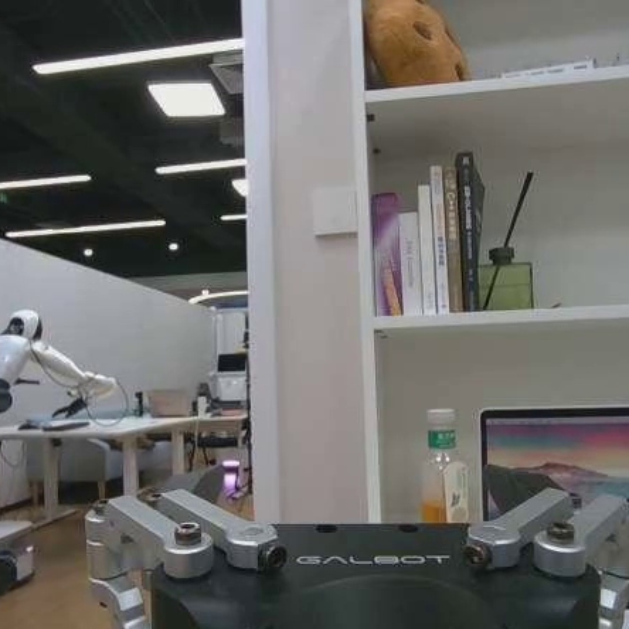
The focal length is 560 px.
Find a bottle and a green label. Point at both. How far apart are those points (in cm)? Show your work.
Bottle: at (445, 475), depth ~ 81.8 cm
Green label: at (439, 438), depth ~ 82.0 cm
Gap across the image ~ 5.4 cm
Depth gap = 82.0 - 81.8 = 0.2 cm
Distance = sqrt(gap across the image**2 + depth gap**2) = sqrt(5.4**2 + 0.2**2) = 5.4 cm
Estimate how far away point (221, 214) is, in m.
7.58
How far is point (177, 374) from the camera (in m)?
6.86
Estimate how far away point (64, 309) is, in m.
5.04
